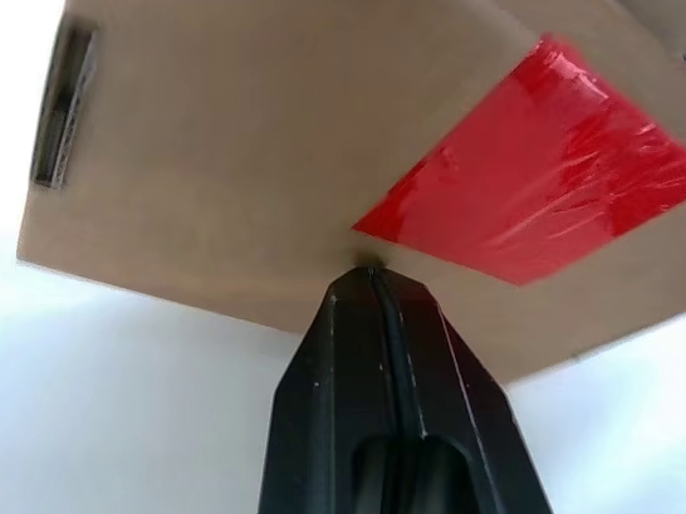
From the lens, the point at (145, 275) is about 8.8 cm away.
Along the camera's viewing axis, the red tape @ (538, 164) is 7.4 cm out.
For the point at (351, 223) versus the point at (245, 68), closer to the camera is the point at (245, 68).
